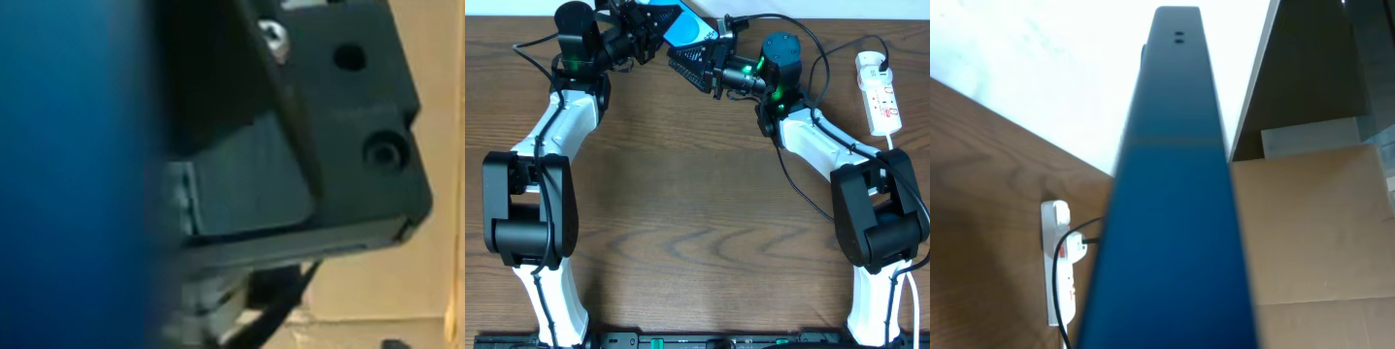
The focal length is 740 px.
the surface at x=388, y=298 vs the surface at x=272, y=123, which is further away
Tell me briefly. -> The surface at x=388, y=298 is more distant.
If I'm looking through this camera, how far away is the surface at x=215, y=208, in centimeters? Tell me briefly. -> That's 11 cm.
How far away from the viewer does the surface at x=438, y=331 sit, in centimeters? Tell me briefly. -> Estimated at 87 cm.
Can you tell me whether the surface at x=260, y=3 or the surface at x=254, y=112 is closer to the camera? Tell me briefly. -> Pretty sure it's the surface at x=254, y=112.
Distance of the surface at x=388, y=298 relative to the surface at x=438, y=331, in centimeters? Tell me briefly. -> Straight line: 7 cm.
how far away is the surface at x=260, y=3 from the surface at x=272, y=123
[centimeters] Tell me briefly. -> They're about 3 cm apart.
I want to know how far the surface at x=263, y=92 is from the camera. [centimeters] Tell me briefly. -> 10 cm or so.
